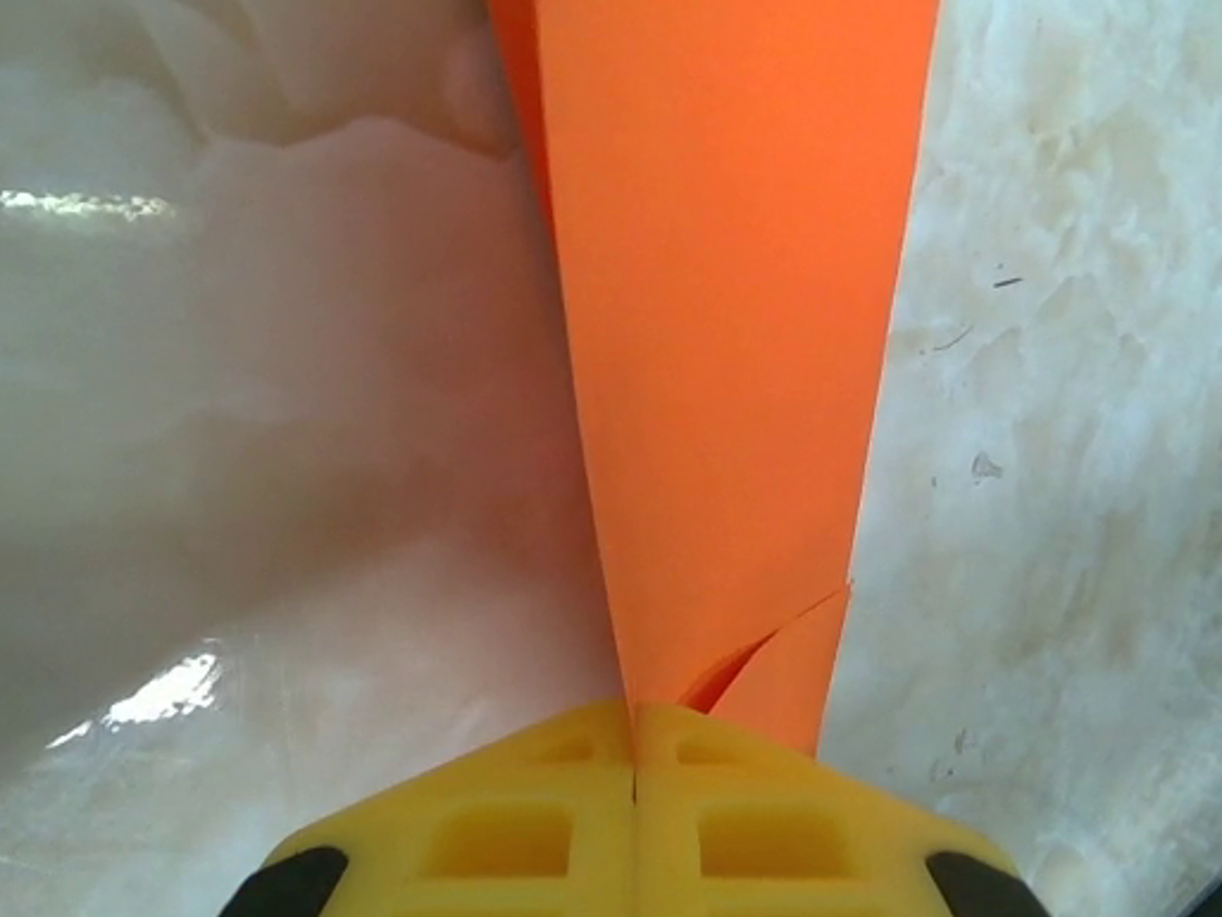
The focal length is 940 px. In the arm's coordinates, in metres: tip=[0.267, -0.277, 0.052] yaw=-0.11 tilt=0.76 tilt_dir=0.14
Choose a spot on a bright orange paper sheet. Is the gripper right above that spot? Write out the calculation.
Bright orange paper sheet: pixel (718, 13)
Going straight down, the gripper lands at: (438, 612)
Error right in the image ≈ 0.046 m
Error up in the image ≈ 0.076 m
Image right, in the arm's axes = (cos(yaw), sin(yaw)) = (cos(-0.11), sin(-0.11)) = (0.994, -0.110)
Image up, in the arm's axes = (-sin(yaw), cos(yaw)) = (0.110, 0.994)
Move = error right × image right + error up × image up = 0.046 × (0.994, -0.110) + 0.076 × (0.110, 0.994) = (0.054, 0.070) m
New position = tip + move = (0.267, -0.277) + (0.054, 0.070) = (0.321, -0.207) m
Distance to move = √(0.054² + 0.070²) = 0.088 m
Lined up (within 0.02 m)? 0.088 ≥ 0.02, so no
